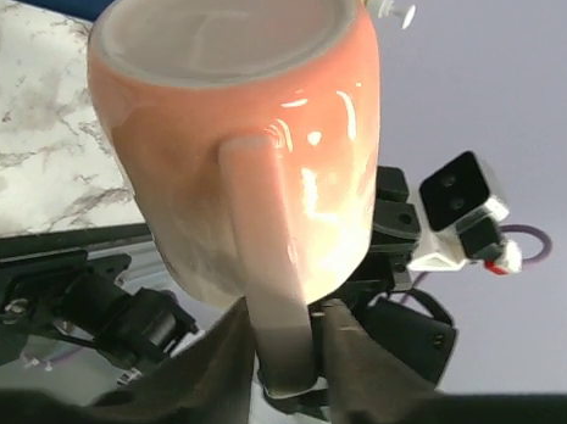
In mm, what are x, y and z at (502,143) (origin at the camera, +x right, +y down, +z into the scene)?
(336, -106, 720)

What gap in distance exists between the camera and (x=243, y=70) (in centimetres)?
12.0

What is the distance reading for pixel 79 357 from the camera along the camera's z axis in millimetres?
665

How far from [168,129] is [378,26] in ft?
2.352

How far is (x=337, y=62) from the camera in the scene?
0.123m

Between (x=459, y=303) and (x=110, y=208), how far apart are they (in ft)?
1.762

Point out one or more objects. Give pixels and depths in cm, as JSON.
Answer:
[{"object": "pink mug", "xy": [234, 133], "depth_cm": 11.6}]

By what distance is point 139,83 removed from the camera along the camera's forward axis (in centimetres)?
11.7

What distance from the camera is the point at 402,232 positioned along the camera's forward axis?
24.0 cm

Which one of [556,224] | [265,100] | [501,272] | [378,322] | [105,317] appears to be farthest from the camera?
[556,224]

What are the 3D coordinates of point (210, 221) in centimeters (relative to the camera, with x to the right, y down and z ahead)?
(-2.0, 0.3, 13.1)

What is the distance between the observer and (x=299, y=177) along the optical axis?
128 millimetres

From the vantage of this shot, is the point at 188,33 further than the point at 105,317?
No

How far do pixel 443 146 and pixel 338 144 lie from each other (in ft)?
2.176

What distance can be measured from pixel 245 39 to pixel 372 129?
4.3 centimetres

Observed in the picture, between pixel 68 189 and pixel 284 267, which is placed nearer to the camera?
pixel 284 267

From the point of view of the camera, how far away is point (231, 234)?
0.430 ft

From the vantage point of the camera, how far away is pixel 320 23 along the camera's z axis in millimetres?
134
